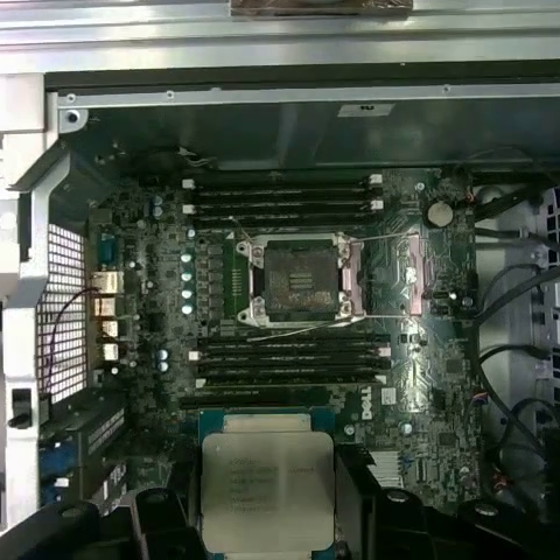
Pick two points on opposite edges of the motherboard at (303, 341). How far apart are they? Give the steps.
Real span ≈ 29.6 cm
Edges: (95, 345), (464, 338)
Span in pixels = √((464 − 95)² + (345 − 338)²) = 369 px
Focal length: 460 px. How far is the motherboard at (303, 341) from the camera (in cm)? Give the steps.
Depth = focal length × real span / span in pixels = 460 × 29.6 / 369 = 36.9 cm
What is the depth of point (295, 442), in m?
0.146
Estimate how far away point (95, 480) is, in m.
0.288
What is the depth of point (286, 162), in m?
0.365
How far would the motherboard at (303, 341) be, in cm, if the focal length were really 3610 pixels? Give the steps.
Depth = focal length × real span / span in pixels = 3610 × 29.6 / 369 = 289.6 cm
